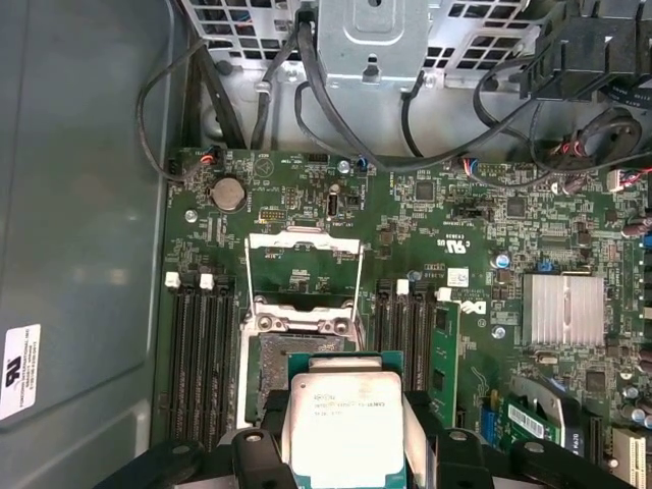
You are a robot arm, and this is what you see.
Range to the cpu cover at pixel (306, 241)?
25 cm

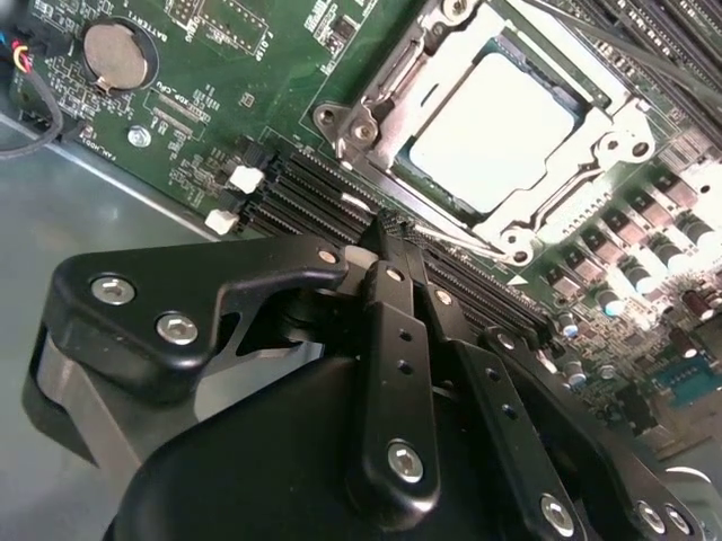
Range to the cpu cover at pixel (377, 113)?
15 cm

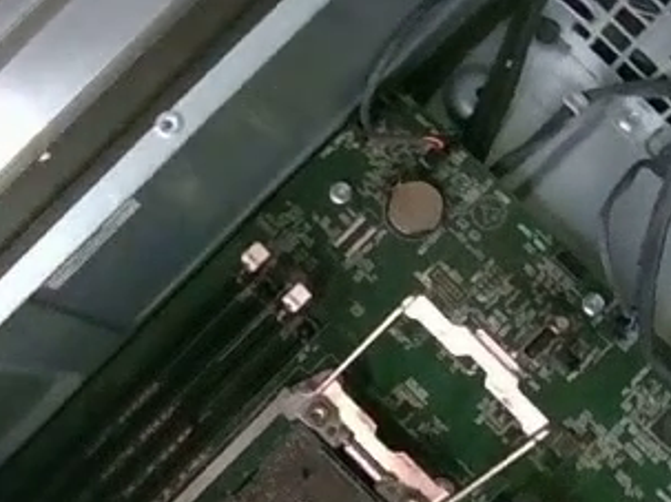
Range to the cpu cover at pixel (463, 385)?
32 cm

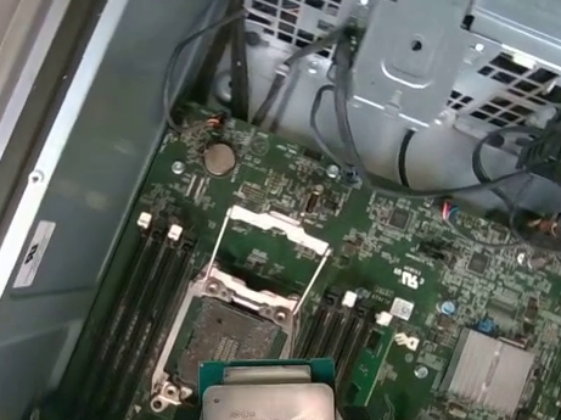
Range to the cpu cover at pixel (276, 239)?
31 cm

